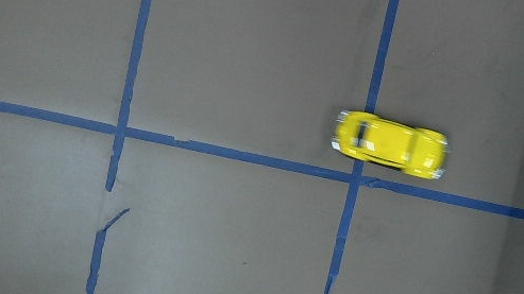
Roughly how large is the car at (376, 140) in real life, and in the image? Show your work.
True size ≈ 11.3 cm
Edge pixels: (336, 129), (444, 159)
Size in the image = √((444 − 336)² + (159 − 129)²) = 112 px
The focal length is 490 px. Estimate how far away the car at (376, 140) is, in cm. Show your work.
Distance from the camera = focal length × true size / size in the image = 490 × 11.3 / 112 = 49.4 cm
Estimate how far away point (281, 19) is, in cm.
50.0
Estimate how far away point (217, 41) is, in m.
0.501
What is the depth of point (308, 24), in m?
0.500
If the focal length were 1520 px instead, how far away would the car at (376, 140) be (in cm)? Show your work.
Distance from the camera = focal length × true size / size in the image = 1520 × 11.3 / 112 = 153.4 cm
